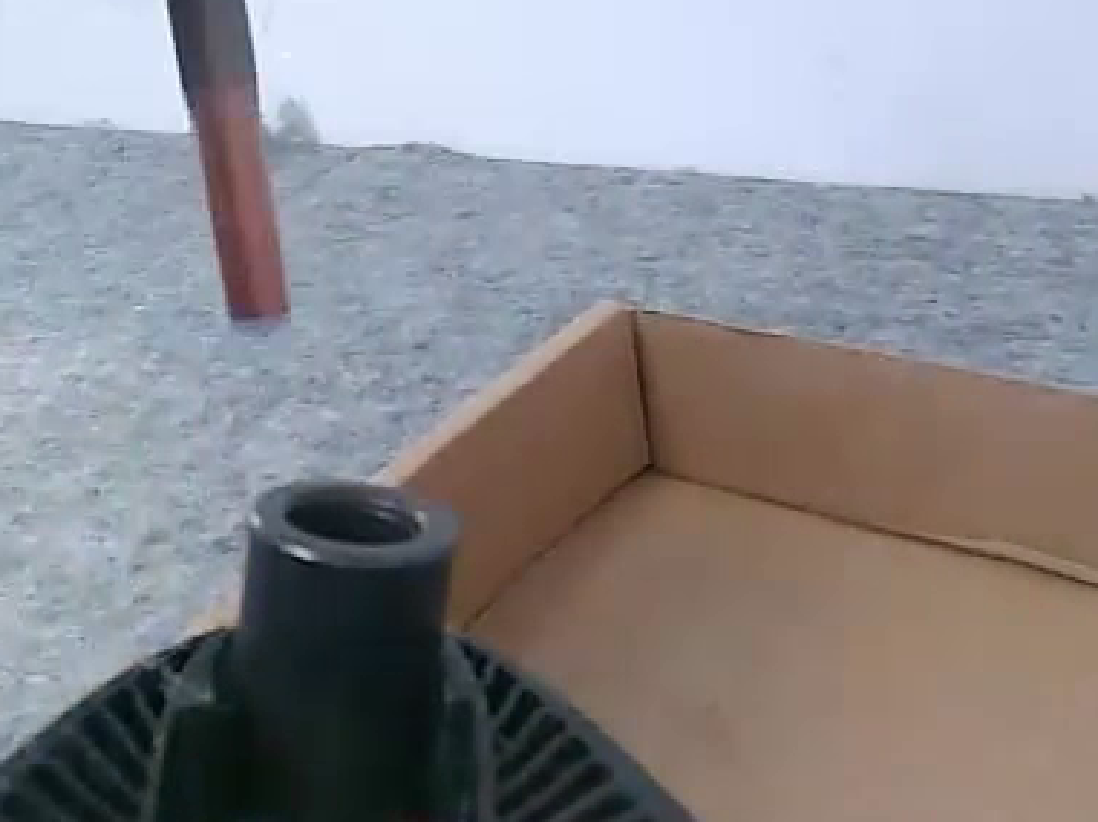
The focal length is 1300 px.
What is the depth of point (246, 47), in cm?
15.2
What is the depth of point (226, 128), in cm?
15.2
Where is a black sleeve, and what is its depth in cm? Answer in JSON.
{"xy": [335, 699], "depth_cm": 10.8}
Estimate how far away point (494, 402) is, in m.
0.239
